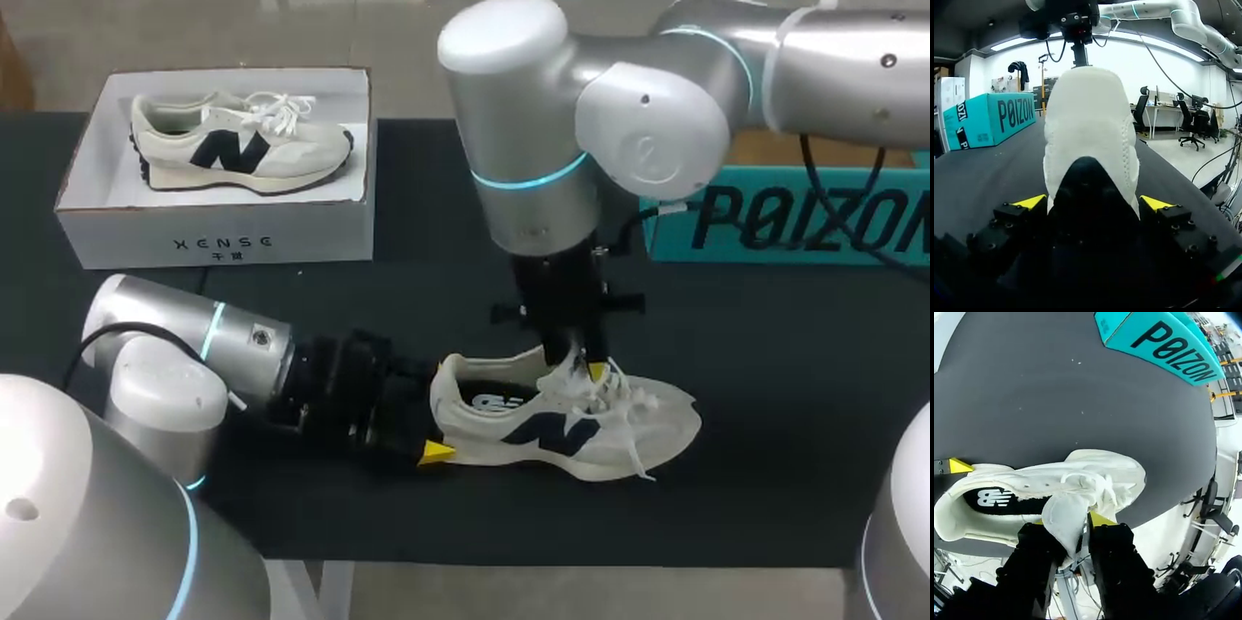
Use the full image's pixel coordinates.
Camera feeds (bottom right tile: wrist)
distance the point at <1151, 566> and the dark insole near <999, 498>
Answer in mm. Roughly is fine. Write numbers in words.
two thousand five hundred sixty-two millimetres
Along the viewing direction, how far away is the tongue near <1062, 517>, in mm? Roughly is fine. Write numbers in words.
ninety-six millimetres
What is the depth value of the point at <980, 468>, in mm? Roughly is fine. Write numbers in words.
one hundred fifty-five millimetres
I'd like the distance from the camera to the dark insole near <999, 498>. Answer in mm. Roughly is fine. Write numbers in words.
one hundred forty-six millimetres
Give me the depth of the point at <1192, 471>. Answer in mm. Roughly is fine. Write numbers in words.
three hundred fifty-two millimetres
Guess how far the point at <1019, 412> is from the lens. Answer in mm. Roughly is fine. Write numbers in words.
one hundred seventy-three millimetres
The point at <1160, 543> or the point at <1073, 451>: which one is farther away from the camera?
the point at <1160, 543>
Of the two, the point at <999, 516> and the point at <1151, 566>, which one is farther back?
the point at <1151, 566>
